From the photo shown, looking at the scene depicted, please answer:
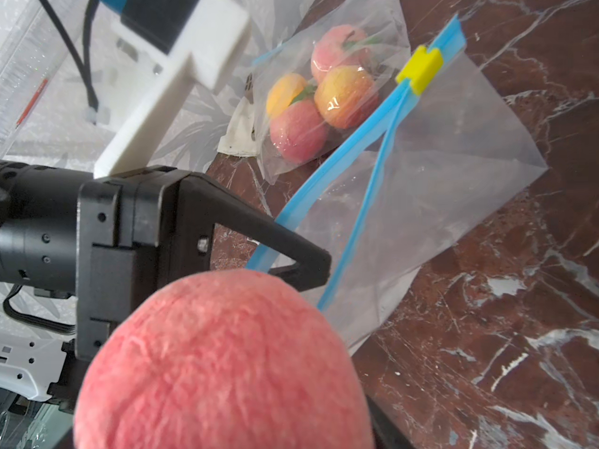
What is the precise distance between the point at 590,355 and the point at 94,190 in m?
0.287

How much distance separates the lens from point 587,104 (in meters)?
0.297

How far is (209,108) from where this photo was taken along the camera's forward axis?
0.678 m

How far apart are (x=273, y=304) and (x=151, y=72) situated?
11.2cm

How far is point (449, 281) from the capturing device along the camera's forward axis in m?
0.294

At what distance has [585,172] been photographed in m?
0.277

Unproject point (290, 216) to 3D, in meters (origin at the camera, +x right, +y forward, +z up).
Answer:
(-0.006, 0.154, 0.004)

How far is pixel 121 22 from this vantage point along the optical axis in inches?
4.45

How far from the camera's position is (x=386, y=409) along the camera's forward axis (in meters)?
0.277

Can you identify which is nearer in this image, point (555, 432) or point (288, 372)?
point (288, 372)

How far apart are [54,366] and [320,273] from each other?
399 millimetres

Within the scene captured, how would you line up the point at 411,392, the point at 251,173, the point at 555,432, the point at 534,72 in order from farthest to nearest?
1. the point at 251,173
2. the point at 534,72
3. the point at 411,392
4. the point at 555,432

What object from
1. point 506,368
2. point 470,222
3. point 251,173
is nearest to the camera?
point 506,368

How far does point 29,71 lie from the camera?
1.532 feet

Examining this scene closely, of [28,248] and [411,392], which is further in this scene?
[411,392]

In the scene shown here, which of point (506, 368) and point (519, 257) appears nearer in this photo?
point (506, 368)

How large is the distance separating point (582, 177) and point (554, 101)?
0.072 metres

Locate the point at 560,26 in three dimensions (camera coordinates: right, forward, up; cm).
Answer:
(22.2, 33.8, 16.3)

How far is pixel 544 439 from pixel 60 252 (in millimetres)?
287

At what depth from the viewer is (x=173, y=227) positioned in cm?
12.3

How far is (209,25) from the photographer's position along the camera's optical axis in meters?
0.118

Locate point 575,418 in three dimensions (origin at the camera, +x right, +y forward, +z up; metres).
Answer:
(0.154, 0.224, -0.104)

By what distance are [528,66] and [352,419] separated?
0.371 m
